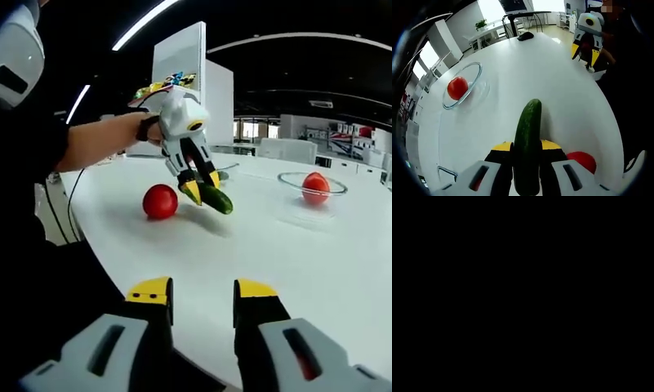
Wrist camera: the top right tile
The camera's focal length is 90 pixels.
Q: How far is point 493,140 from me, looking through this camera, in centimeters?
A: It's about 16.2cm away.
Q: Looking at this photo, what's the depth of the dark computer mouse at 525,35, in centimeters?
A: 38.6cm.
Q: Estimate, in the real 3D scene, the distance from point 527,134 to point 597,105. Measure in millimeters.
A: They're about 181mm apart.
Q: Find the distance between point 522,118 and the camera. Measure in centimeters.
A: The camera is 11.5cm from point 522,118.
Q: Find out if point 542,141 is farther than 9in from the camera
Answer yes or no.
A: no
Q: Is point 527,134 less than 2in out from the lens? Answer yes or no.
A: no
